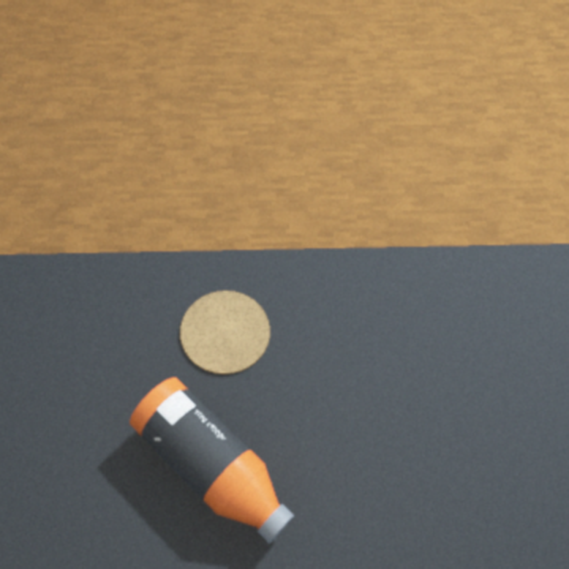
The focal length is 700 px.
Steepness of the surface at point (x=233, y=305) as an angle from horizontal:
0°
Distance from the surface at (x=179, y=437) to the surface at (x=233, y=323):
14.3 cm
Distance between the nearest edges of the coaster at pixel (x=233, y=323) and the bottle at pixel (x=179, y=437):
3.4 cm
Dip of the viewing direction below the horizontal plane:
63°
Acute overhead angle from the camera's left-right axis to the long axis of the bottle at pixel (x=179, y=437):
43°
